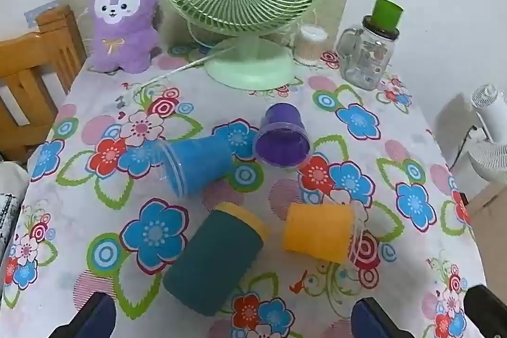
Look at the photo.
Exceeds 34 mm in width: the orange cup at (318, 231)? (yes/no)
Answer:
yes
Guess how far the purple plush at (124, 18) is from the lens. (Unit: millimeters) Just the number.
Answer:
398
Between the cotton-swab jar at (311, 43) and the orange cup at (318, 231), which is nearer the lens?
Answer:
orange cup
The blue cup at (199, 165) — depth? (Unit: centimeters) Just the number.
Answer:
32
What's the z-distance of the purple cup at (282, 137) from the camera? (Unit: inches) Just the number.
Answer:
16
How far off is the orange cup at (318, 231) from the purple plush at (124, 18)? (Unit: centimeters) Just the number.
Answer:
47
